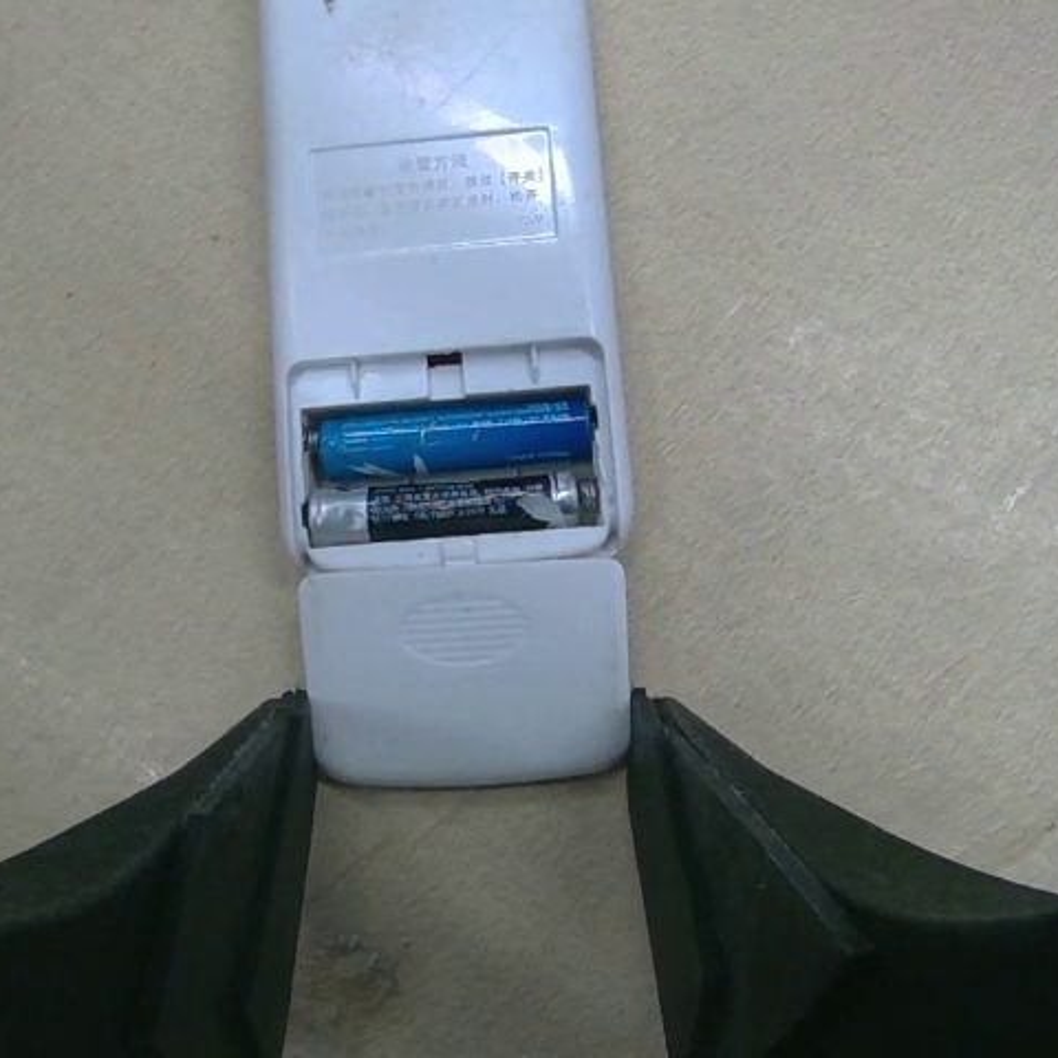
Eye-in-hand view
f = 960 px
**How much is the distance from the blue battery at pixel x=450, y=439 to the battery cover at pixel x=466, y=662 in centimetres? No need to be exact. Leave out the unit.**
3

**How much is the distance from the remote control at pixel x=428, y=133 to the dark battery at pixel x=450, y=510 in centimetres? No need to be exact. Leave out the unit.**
6

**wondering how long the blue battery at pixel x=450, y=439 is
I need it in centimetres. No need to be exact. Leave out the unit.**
4

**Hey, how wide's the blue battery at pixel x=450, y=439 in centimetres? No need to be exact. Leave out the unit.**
1

